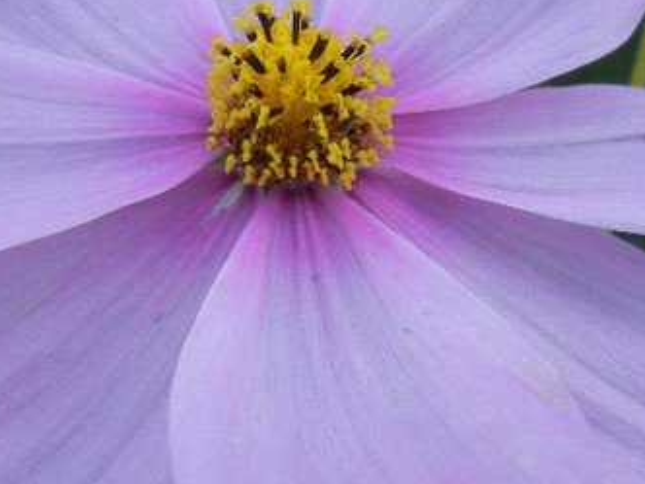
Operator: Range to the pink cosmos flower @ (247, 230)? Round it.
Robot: ~0.12 m
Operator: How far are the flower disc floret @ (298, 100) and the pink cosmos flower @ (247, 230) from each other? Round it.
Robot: ~0.01 m
